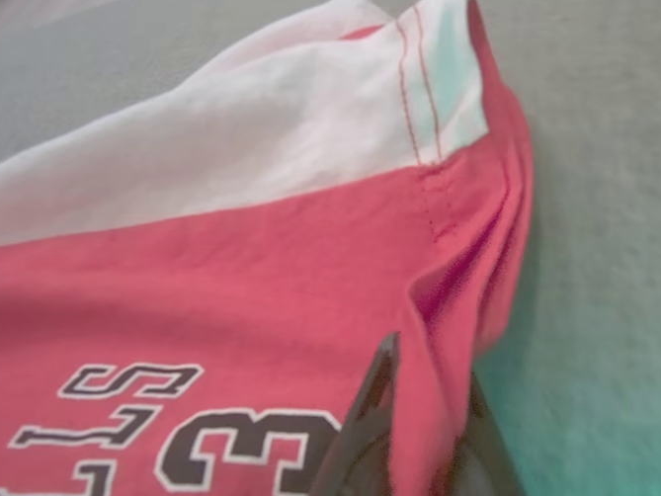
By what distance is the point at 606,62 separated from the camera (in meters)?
0.128

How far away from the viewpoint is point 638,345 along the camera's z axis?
8.4 cm

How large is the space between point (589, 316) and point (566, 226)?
0.075ft

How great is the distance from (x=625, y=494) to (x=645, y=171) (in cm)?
7.1

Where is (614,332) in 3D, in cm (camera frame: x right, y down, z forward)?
(5.5, 1.6, 8.7)

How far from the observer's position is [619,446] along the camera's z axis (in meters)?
0.076

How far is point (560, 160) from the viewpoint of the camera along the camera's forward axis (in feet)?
0.377

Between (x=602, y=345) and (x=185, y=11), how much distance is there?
25.8 centimetres

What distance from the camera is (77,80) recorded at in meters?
0.266

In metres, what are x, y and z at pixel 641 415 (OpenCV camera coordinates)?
(0.056, 0.030, 0.077)

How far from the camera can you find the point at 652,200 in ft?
0.324

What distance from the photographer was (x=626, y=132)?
111 mm

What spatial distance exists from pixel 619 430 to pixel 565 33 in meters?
0.117

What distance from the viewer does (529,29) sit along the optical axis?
0.149 metres

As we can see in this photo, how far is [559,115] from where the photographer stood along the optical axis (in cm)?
12.3

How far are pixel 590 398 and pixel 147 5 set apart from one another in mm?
305

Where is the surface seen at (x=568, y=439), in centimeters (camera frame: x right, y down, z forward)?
(4.3, 3.5, 8.1)

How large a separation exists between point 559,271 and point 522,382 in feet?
0.087
